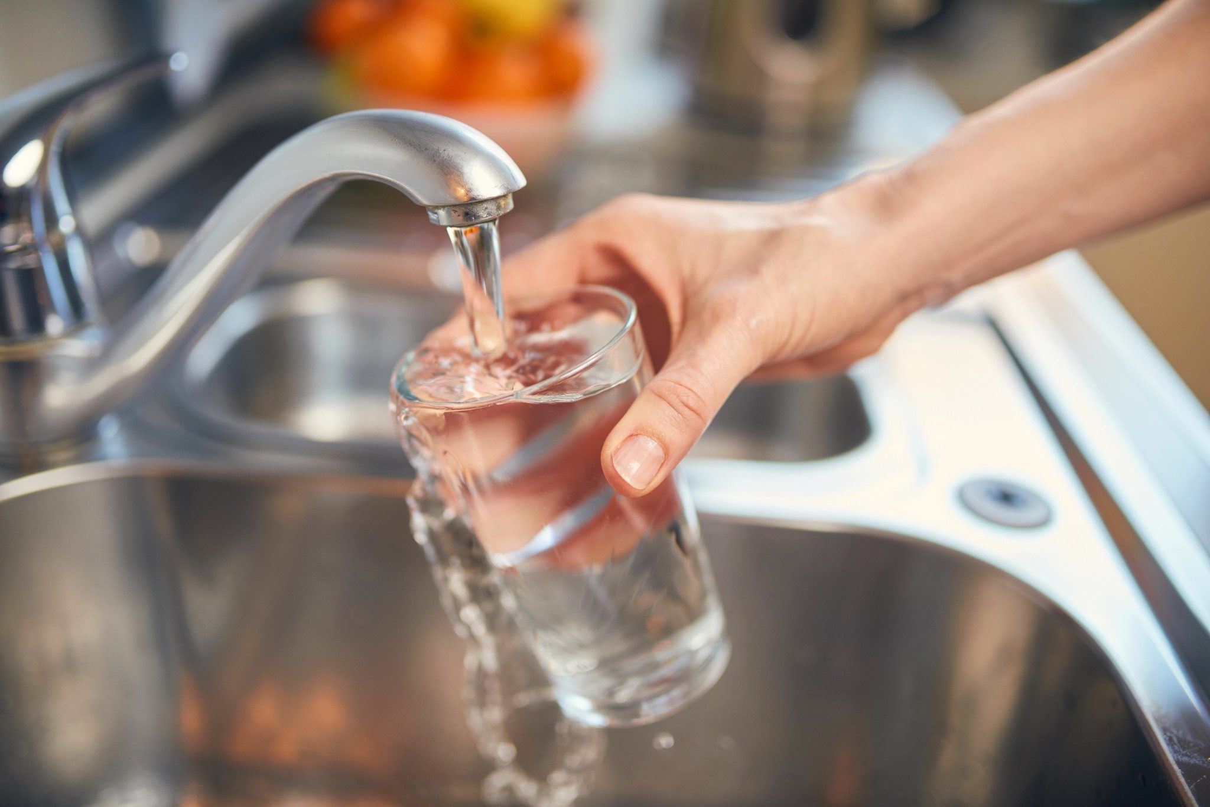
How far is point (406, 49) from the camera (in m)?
1.023
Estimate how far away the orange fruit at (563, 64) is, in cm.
106.4
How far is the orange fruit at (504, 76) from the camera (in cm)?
103.6
